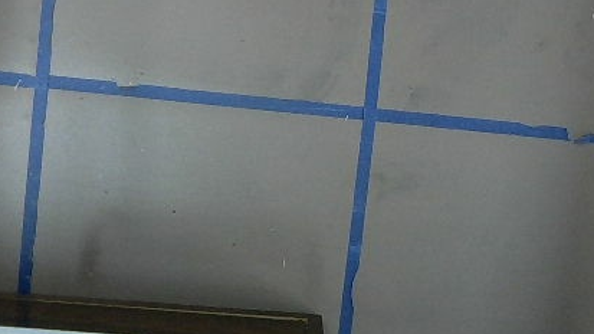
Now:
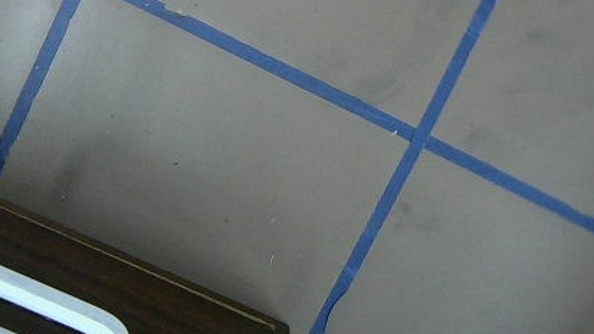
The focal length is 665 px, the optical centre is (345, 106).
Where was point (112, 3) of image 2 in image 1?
[73, 97]
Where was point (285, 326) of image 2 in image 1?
[317, 316]
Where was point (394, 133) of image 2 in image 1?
[346, 118]
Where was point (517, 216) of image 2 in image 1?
[479, 150]
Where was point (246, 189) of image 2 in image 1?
[240, 211]
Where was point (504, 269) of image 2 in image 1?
[486, 200]
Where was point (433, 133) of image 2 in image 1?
[379, 105]
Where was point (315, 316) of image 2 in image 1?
[340, 299]
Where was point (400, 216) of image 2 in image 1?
[379, 186]
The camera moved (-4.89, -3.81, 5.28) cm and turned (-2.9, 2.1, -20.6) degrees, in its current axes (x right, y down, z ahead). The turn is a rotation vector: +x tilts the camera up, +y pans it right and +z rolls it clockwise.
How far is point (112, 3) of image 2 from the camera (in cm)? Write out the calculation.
In image 1: (73, 97)
Lens distortion: small
Corrected for the turn = (73, 97) rotated by (2.9, -2.1, 20.6) degrees = (70, -38)
Shift in x = 70 - 112 = -42 px
Pixels from centre = 70 - 345 = -275 px
Depth = (focal length * move right - pixels from centre * move ahead) / shift = (665 * (-4.89) - (-275) * 5.28) / (-42) = (-3251.85 - (-1452)) / (-42) = -1799.85 / (-42) = 42.9 cm
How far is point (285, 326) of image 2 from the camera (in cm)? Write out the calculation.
In image 1: (317, 316)
Lens distortion: small
Corrected for the turn = (317, 316) rotated by (2.9, -2.1, 20.6) degrees = (228, 254)
Shift in y = 254 - 326 = -72 px
Pixels from centre = 254 - 106 = 148 px
Depth = (focal length * move down - pixels from centre * move ahead) / shift = (665 * (-3.81) - 148 * 5.28) / (-72) = (-2533.65 - 781.44) / (-72) = -3315.09 / (-72) = 46.0 cm
